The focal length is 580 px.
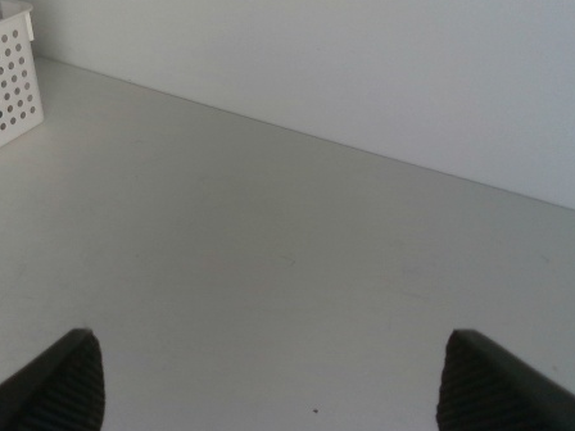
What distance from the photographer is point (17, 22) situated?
634 mm

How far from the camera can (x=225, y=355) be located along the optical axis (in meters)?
0.456

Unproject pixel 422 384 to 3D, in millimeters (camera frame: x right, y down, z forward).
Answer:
(101, 126, 446)

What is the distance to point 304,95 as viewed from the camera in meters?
0.700

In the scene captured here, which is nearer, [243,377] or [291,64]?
[243,377]

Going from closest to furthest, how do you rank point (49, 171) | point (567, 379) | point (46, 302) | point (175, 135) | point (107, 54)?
point (567, 379), point (46, 302), point (49, 171), point (175, 135), point (107, 54)

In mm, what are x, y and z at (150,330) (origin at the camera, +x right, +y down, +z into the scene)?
(-113, 95, 472)

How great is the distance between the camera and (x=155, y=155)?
27.05 inches

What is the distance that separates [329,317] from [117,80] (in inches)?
21.37

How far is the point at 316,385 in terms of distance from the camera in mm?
439

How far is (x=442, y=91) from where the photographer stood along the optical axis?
24.46 inches

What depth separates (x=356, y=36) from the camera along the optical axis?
2.057 ft

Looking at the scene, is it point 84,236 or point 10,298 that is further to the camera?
point 84,236

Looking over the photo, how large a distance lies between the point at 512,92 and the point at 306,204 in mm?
228

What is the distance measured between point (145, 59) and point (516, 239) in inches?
20.21

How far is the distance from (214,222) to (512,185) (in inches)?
12.68

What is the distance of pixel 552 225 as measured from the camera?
609 millimetres

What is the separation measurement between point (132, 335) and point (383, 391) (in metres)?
0.201

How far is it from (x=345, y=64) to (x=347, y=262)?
234 mm

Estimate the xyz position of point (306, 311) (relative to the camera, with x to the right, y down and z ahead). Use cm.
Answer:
(1.6, 8.2, 49.9)

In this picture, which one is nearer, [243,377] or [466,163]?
[243,377]

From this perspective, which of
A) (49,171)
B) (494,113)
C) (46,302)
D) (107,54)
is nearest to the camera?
(46,302)

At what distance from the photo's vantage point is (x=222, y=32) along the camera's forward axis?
69.8 cm
